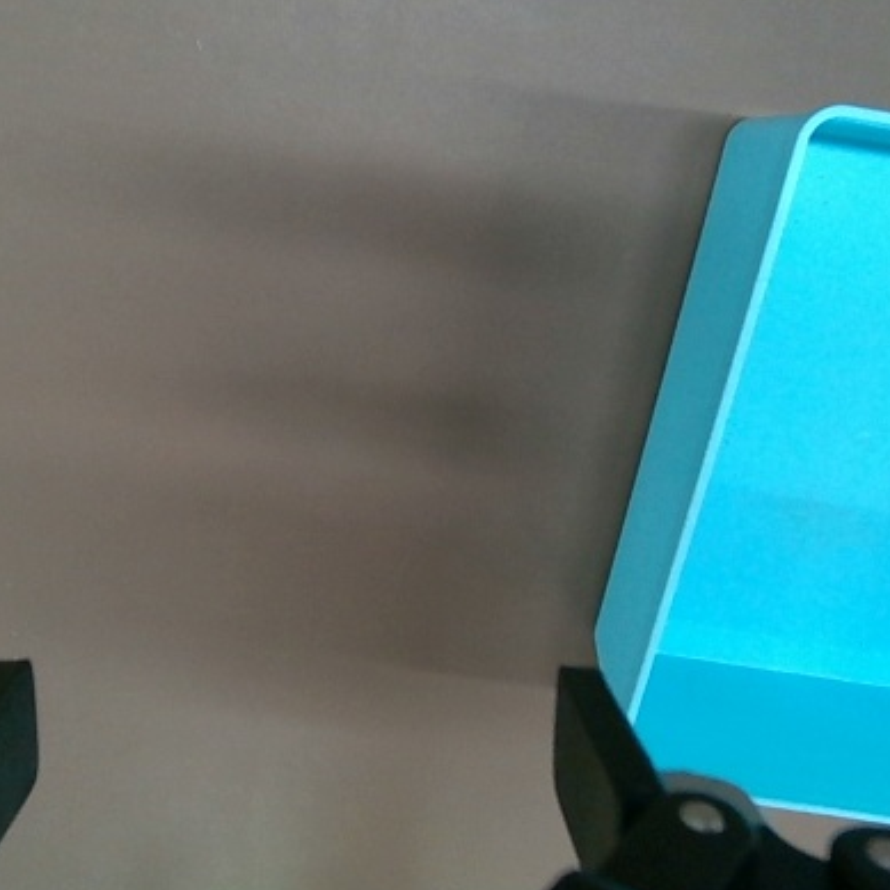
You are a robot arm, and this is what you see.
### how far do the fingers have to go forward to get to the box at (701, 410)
Around 0.223 meters forward.

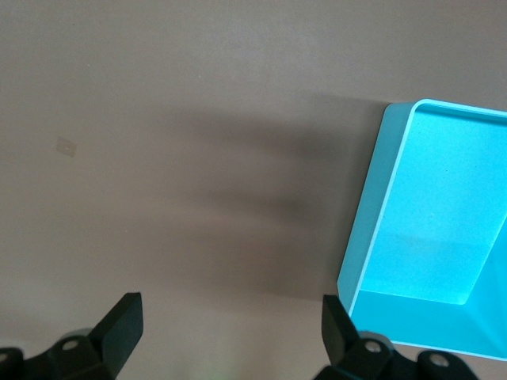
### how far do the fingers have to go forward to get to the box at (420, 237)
Around 0.303 meters forward.

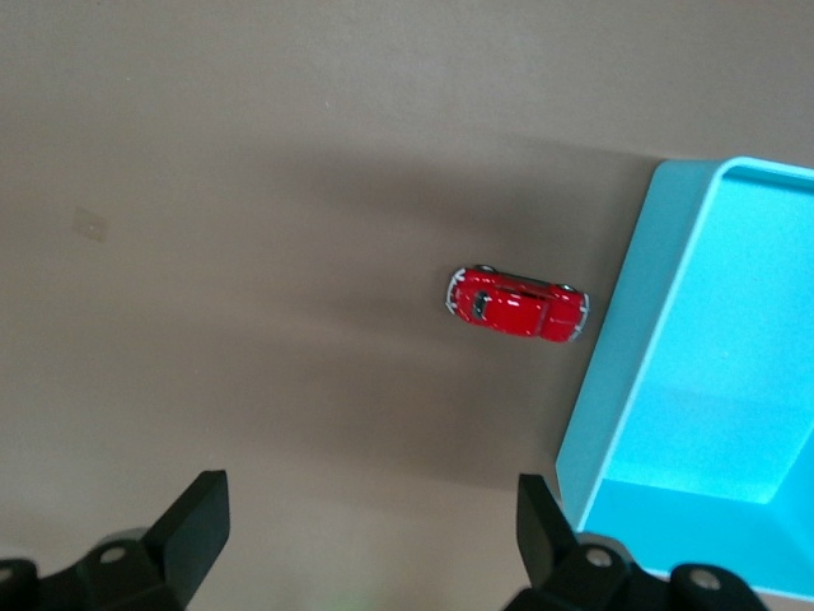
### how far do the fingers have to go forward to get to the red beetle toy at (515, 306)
Around 0.226 meters forward.

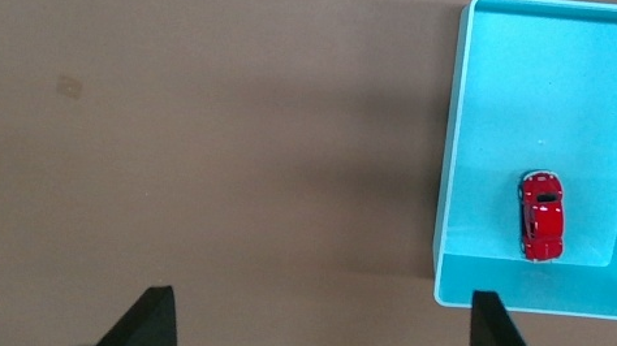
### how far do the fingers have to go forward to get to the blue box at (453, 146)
Around 0.323 meters forward.

